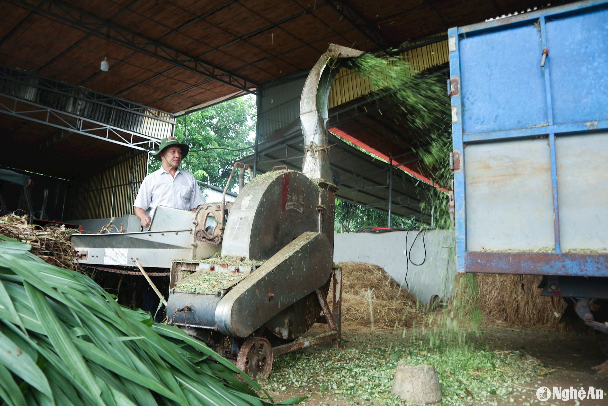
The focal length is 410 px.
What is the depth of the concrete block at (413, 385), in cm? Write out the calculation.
Opposite edges: (391, 390), (441, 390)
Actual size: about 33.6 cm
Size in pixels = 441 - 391 = 50 px
Distance = focal length * actual size / size in pixels = 410 * 33.6 / 50 = 275.5 cm
